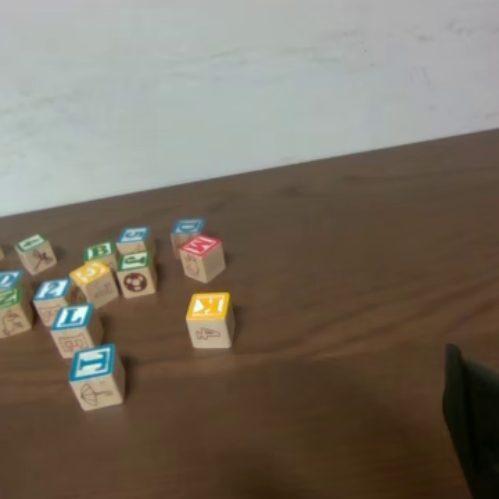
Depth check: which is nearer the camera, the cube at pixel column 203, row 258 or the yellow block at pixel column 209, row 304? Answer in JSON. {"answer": "yellow block"}
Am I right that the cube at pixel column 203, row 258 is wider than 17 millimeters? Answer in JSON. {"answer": true}
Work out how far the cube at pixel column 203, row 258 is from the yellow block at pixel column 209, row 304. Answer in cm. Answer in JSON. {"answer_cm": 7.2}
